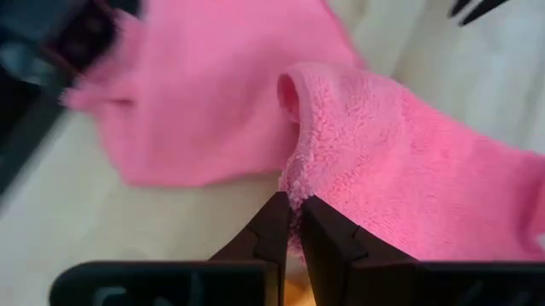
Euclidean the surface at 141,102–the surface at 143,152: 3.1 centimeters.
measured depth of the surface at 471,68: 24.9 centimeters.
more distant of the surface at 143,152 / the surface at 506,130: The surface at 506,130.
the surface at 506,130 to the surface at 471,68 dist: 6.3 centimeters.
depth of the surface at 309,91: 10.7 centimeters.
